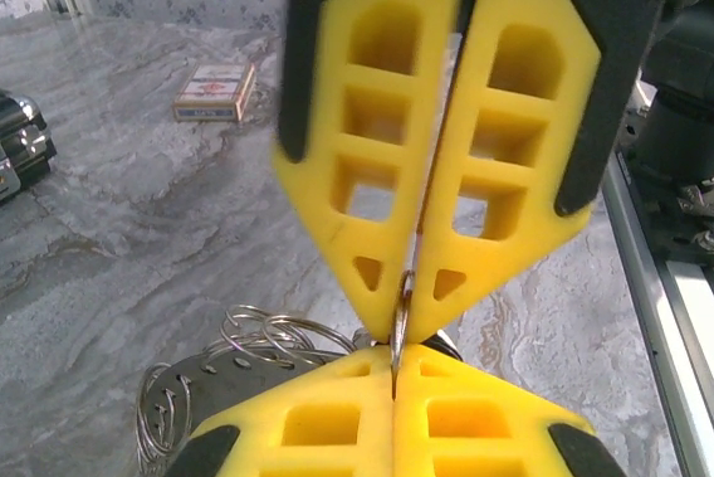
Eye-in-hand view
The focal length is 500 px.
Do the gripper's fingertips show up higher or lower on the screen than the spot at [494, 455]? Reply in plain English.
The gripper's fingertips are higher in the 2D image.

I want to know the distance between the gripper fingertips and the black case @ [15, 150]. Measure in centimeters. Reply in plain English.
The straight-line distance between the gripper tips and the black case @ [15, 150] is 35.8 cm.

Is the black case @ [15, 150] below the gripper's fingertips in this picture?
No.

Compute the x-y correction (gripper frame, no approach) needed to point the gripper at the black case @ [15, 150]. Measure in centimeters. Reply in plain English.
The alignment correction needed for the black case @ [15, 150] in the gripper's own frame is 25.8 cm to the left and 4.9 cm down.

